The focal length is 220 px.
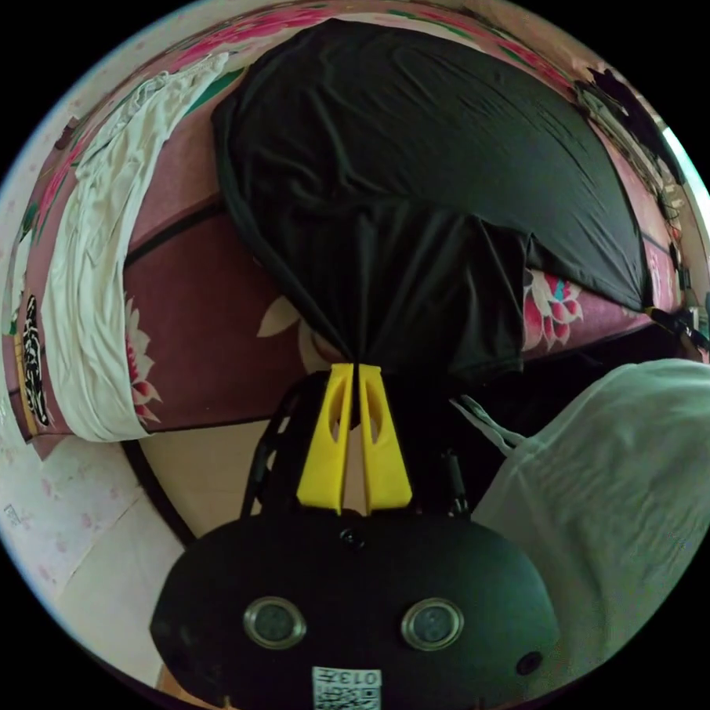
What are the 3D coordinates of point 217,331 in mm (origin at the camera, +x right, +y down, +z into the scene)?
(-117, -22, 167)

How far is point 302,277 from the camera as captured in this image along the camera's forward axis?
160 mm

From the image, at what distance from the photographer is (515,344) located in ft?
0.552

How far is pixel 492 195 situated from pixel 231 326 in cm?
26.3

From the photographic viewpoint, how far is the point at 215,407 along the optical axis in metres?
0.185

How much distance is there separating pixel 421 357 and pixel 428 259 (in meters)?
0.079

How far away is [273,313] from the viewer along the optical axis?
6.51 inches

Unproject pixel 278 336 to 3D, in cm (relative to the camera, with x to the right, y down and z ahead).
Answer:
(-6.0, -1.5, 16.8)

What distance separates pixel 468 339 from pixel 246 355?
184mm

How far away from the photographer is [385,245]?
0.162m

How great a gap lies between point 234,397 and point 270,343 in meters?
0.065

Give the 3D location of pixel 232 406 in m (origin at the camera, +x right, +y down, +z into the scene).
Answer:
(-0.115, 0.047, 0.185)

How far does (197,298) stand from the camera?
16.1 centimetres

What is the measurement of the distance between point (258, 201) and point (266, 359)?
134 millimetres

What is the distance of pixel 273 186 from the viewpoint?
14.8cm

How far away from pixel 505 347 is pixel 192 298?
0.279 metres

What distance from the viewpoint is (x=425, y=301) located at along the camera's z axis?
16.7 centimetres

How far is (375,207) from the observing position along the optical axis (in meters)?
0.151
